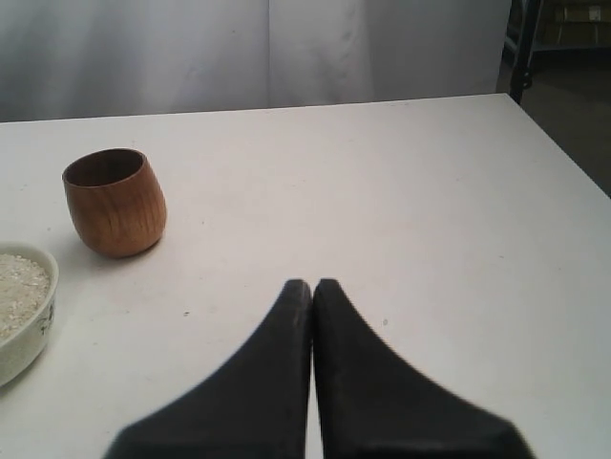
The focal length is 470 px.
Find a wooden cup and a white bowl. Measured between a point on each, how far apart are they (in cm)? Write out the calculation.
Wooden cup: at (113, 191), depth ≈ 38.1 cm
White bowl: at (24, 344), depth ≈ 29.7 cm
Offset in the image plane ≈ 10.1 cm
Depth offset = 38.1 - 29.7 = 8.4 cm
Total distance = sqrt(offset in the image plane^2 + depth offset^2) = sqrt(10.1^2 + 8.4^2) = 13.1 cm
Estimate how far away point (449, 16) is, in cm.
84.3
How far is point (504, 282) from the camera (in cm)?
38.3
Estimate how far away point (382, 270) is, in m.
0.398
